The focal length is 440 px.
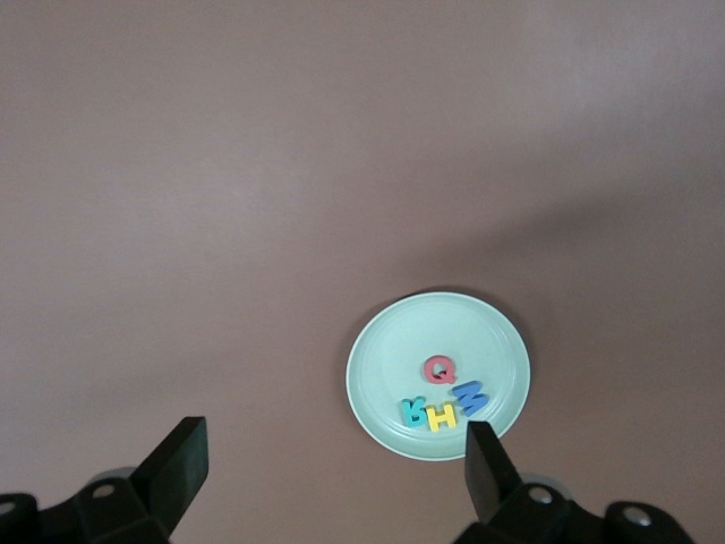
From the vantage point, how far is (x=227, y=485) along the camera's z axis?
546 mm

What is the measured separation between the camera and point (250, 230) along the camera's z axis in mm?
476

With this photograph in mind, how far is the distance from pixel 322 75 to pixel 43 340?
1.440ft

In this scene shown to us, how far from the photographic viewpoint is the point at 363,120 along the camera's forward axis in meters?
0.449

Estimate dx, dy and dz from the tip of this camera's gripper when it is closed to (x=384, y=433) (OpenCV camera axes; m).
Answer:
(0.032, 0.119, 0.343)

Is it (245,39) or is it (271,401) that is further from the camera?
(271,401)

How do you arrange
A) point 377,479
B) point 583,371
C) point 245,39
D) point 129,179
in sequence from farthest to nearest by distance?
point 377,479, point 583,371, point 129,179, point 245,39

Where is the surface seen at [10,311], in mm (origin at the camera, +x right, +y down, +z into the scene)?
(-410, 40, 502)

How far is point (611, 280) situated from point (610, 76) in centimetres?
21.0

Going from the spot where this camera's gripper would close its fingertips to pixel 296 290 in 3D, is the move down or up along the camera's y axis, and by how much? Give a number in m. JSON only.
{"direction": "up", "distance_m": 0.047}

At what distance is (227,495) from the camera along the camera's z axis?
1.801 feet

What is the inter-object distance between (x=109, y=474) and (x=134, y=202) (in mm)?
341

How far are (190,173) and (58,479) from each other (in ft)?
1.398

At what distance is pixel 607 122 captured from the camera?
1.454 ft

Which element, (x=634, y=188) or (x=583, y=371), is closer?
(x=634, y=188)

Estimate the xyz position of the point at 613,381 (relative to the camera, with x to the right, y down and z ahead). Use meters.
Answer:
(0.285, 0.121, 0.503)

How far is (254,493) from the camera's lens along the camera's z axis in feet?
1.796

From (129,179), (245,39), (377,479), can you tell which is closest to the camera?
(245,39)

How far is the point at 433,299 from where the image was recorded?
18.81 inches

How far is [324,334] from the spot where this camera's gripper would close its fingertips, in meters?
0.337

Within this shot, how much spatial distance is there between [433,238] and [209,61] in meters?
0.292

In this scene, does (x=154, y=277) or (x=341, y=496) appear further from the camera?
(x=341, y=496)

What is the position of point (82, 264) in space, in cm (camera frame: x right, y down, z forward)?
(-31.8, -1.4, 48.8)

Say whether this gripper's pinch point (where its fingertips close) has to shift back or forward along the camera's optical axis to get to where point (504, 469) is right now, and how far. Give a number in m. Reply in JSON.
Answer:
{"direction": "back", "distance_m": 0.047}

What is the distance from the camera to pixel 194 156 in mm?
460

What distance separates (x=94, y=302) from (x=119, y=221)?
10.0cm

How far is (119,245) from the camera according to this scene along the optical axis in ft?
1.582
